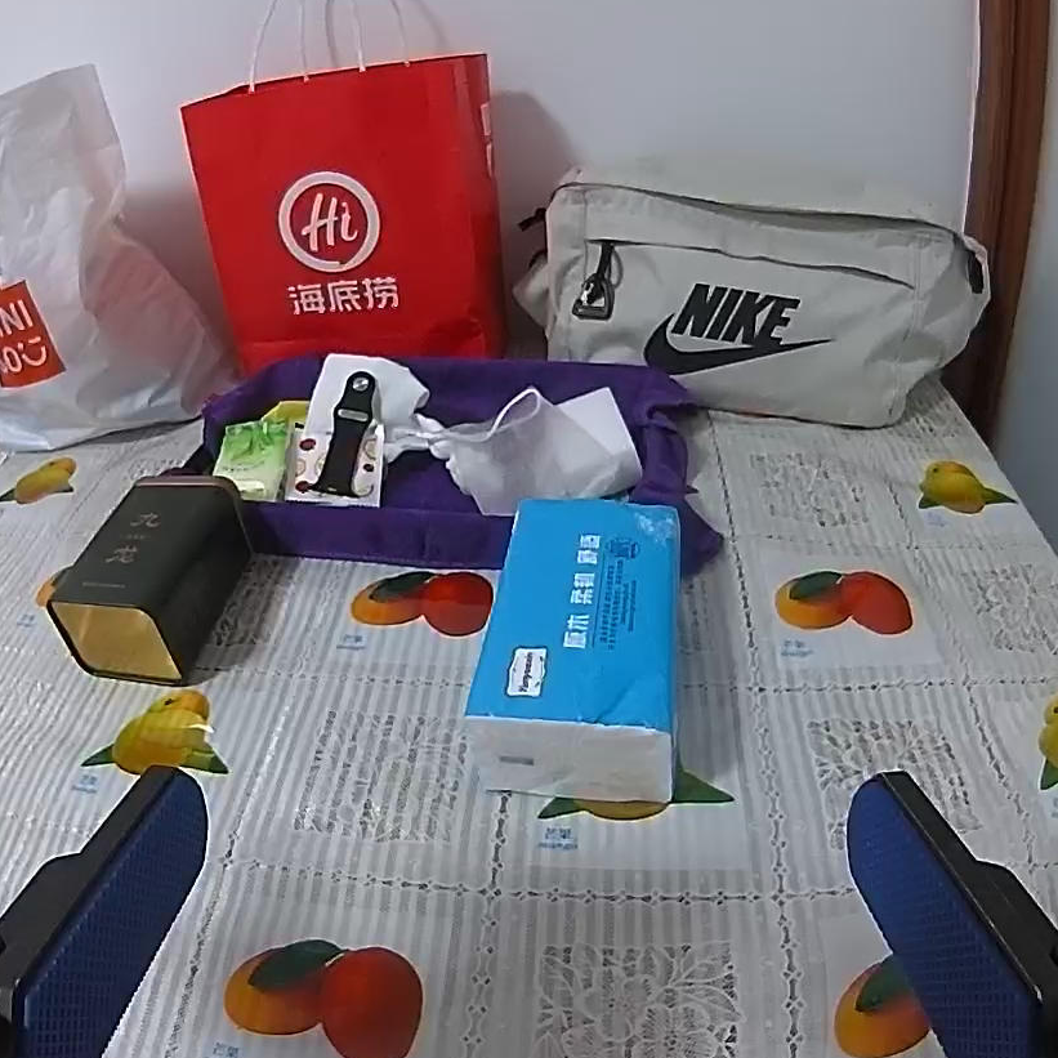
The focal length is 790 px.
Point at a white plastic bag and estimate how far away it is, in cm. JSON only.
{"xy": [77, 340], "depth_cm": 55.2}
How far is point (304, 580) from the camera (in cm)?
48.2
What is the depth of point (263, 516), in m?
0.484
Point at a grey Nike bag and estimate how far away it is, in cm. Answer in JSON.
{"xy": [780, 289], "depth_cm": 55.3}
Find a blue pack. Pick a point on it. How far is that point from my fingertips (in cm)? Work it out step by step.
Where the fingertips would meet: at (535, 770), depth ≈ 12.9 cm
Blue pack: at (572, 696), depth ≈ 32.6 cm
Ahead = object depth − fingertip depth = 32.6 − 12.9 = 19.7 cm
Right of the fingertips ≈ 1.7 cm
Down from the fingertips ≈ 2.4 cm
Distance = √(ahead² + right² + down²) = √(19.7² + 1.7² + 2.4²) = 19.9 cm
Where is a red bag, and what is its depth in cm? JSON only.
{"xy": [351, 190], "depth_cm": 55.5}
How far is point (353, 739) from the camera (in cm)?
38.6
